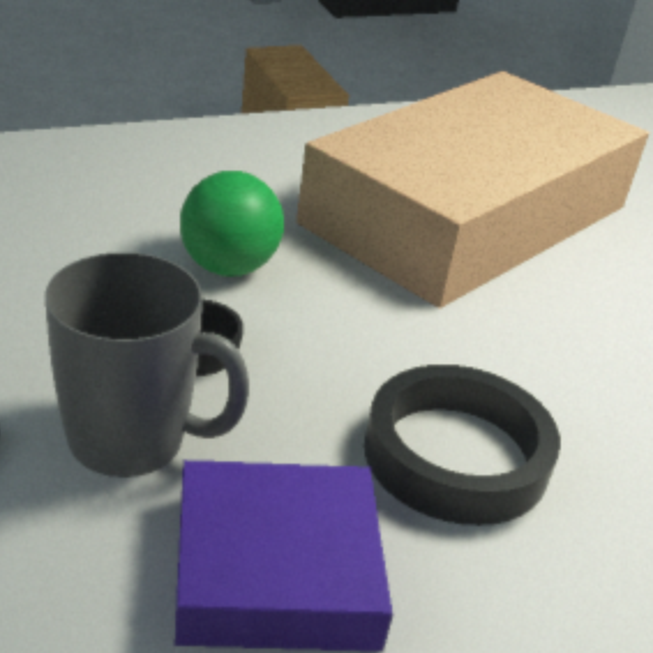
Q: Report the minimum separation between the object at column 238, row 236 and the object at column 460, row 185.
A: 4.4 cm
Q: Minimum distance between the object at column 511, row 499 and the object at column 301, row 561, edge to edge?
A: 1.7 cm
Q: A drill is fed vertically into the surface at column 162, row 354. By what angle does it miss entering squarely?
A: 89°
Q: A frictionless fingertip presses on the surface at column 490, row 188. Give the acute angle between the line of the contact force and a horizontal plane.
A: 90°
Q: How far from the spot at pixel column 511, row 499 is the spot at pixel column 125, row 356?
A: 19.9 cm
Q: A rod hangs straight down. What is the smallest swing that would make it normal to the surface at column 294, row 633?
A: 90°
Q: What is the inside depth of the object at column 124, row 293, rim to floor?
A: 8.7 cm
